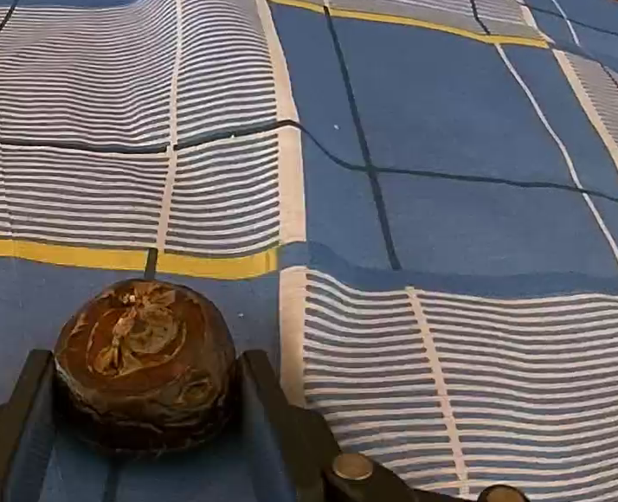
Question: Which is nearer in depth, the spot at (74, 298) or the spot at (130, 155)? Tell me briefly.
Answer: The spot at (74, 298) is closer.

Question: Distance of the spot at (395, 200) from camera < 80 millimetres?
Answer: no

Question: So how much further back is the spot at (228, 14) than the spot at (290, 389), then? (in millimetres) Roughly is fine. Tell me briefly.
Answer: I'd say 82 millimetres.

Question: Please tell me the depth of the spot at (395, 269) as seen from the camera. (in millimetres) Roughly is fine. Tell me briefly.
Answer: 156 millimetres.

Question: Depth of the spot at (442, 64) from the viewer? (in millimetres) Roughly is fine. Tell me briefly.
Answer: The spot at (442, 64) sits about 237 millimetres away.

